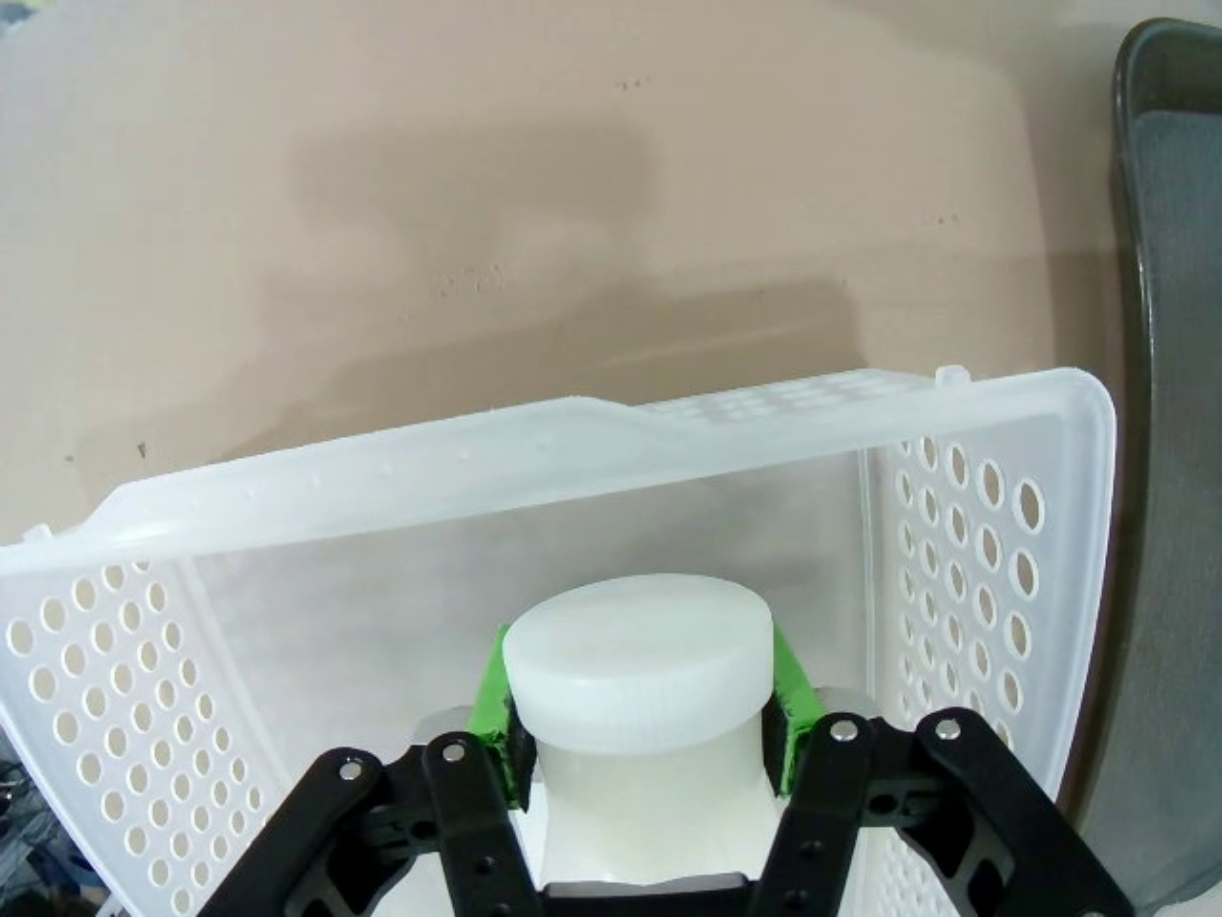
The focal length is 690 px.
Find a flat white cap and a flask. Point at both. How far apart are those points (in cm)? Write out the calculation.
Flat white cap: at (644, 661), depth ≈ 11.6 cm
Flask: at (644, 767), depth ≈ 11.2 cm
Offset across the image ≈ 1.8 cm
Depth offset = 11.6 − 11.2 = 0.4 cm
Straight-line distance = √(offset across the image² + depth offset²) = √(1.8² + 0.4²) = 1.8 cm
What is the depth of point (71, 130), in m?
0.134
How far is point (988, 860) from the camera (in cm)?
7.7
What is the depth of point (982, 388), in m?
0.077
